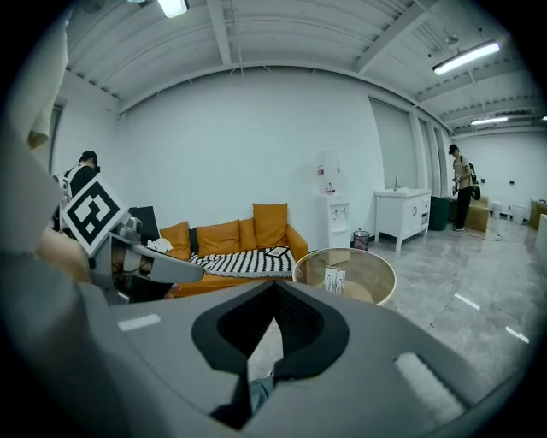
I'd like the distance from the camera to the point at (x=365, y=201). Round it. Answer in a sentence. Answer: Measured from the camera, the point at (x=365, y=201) is 5 ft away.
What distance is the point at (x=273, y=166) from the camera at? Round it. Answer in a sentence. Answer: The point at (x=273, y=166) appears at a camera distance of 5 ft.
What distance is the point at (x=320, y=275) from the camera at? Round it. Answer in a sentence. Answer: The distance from the camera to the point at (x=320, y=275) comes out to 3 ft.
Guess how far the point at (x=164, y=204) is from the lens. Round it. Answer in a sentence. Answer: The distance from the camera to the point at (x=164, y=204) comes out to 4 ft.
Looking at this photo, what's the depth of the point at (x=302, y=237)? Round it. Answer in a sentence. Answer: In camera coordinates, the point at (x=302, y=237) has a depth of 5 ft.
Camera-to-point at (x=317, y=121) range? Round it. Tell me briefly. Answer: The point at (x=317, y=121) sits 4 ft from the camera.
How far from the camera would you say the point at (x=243, y=248) is? Round it. Answer in a sentence. Answer: The point at (x=243, y=248) has a depth from the camera of 4 ft.
